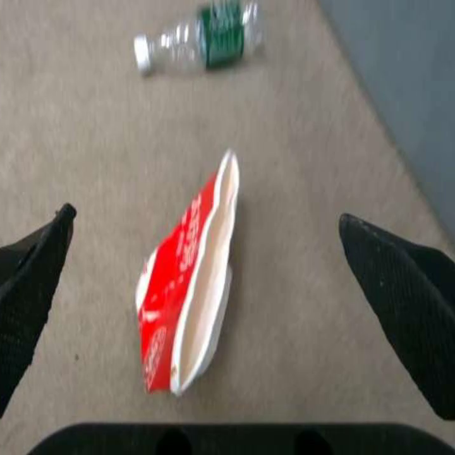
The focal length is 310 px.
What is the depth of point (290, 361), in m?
0.242
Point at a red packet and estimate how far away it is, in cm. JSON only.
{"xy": [184, 282], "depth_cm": 22.2}
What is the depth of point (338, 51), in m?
0.436
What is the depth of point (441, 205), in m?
0.301
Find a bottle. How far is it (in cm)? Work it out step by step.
Pixel: (224, 32)
Edge pixels: (135, 55), (263, 23)
Span in pixels = √((263 − 135)² + (55 − 23)²) = 132 px
Real span ≈ 17.9 cm
Depth = focal length × real span / span in pixels = 310 × 17.9 / 132 = 42.0 cm
